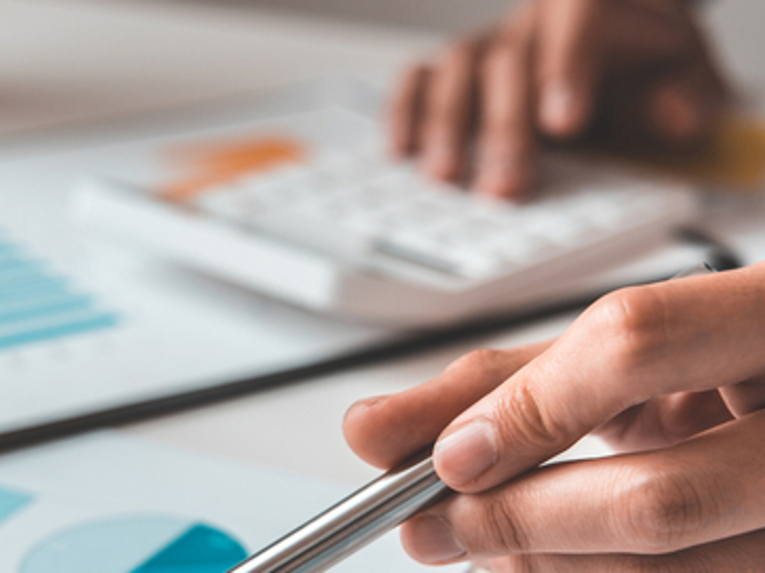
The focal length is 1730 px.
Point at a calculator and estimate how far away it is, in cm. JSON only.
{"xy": [399, 232], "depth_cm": 51.7}
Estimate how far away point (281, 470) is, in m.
0.411
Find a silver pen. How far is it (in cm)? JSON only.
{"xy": [298, 559], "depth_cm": 31.9}
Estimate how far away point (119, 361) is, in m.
0.464
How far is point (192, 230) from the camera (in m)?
0.500
